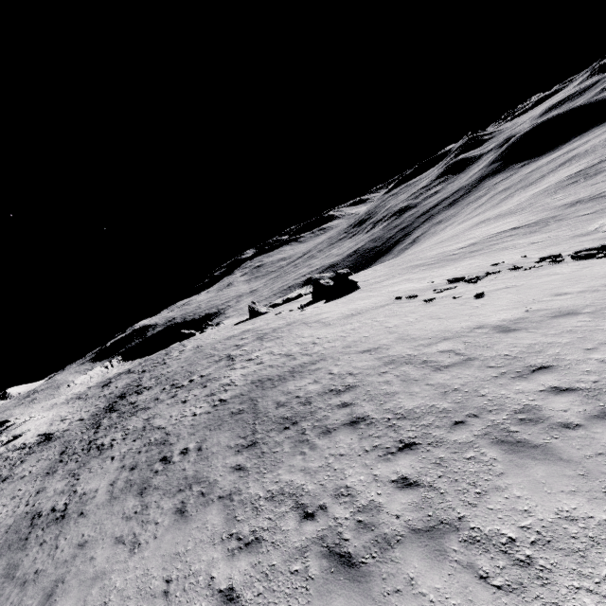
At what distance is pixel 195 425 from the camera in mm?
15109

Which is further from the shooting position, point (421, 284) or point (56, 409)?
point (56, 409)

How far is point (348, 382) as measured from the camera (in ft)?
39.0

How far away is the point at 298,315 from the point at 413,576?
1020 inches

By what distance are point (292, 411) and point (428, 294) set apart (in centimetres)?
1433

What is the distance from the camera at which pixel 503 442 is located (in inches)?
247

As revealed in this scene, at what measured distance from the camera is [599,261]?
17094mm

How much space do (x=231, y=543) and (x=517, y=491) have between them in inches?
244

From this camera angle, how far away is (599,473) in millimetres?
4922

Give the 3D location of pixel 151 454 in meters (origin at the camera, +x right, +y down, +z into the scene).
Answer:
(-7.32, 7.27, 14.59)

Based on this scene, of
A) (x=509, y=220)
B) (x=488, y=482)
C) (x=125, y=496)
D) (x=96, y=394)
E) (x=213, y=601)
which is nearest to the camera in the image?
(x=488, y=482)

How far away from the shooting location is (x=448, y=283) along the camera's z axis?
77.4 ft

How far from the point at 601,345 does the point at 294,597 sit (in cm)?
928

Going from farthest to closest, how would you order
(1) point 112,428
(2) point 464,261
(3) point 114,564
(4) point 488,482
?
(2) point 464,261 > (1) point 112,428 > (3) point 114,564 > (4) point 488,482

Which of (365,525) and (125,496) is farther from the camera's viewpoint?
(125,496)

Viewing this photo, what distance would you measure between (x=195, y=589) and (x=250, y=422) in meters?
6.24

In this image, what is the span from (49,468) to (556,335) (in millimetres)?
30834

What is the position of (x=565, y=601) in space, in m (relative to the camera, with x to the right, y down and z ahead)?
(3.25, 3.70, 3.75)

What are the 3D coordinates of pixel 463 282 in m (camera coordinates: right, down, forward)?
(11.70, -1.48, 22.09)

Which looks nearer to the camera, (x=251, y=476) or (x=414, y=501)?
(x=414, y=501)

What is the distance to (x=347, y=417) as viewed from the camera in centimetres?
973

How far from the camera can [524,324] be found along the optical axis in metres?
10.9

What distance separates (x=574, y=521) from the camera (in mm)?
4477
